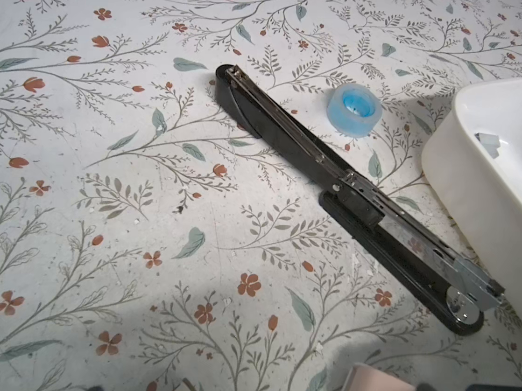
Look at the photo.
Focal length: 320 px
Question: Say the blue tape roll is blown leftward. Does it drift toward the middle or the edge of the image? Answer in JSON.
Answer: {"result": "the middle"}

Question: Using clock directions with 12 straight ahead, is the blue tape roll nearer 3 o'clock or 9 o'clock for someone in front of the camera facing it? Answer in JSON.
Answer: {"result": "9 o'clock"}

